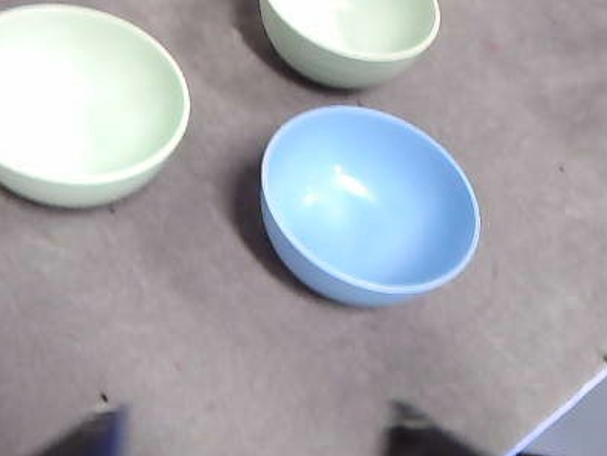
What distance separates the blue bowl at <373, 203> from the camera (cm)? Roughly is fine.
About 48 centimeters from the camera.
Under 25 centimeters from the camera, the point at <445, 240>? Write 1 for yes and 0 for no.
0
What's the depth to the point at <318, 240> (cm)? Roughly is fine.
About 45 centimeters from the camera.
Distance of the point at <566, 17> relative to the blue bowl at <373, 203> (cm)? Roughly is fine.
I get 36 centimeters.
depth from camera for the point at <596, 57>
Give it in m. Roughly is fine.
That's 0.68 meters.
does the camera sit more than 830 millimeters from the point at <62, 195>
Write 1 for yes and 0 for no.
0
